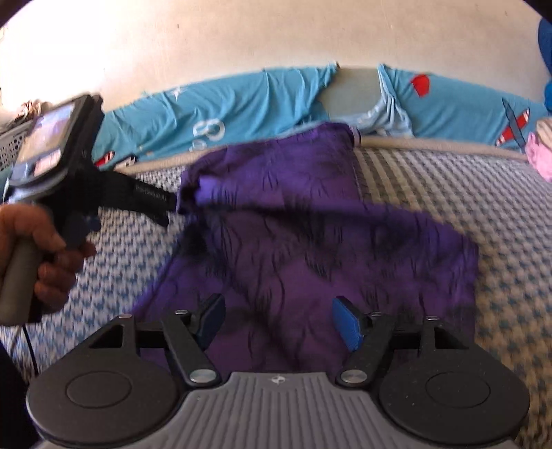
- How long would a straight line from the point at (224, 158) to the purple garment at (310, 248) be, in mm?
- ~204 millimeters.
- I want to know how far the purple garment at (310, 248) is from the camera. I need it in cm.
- ~21.2 centimeters.
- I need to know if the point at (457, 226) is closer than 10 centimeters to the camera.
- No.
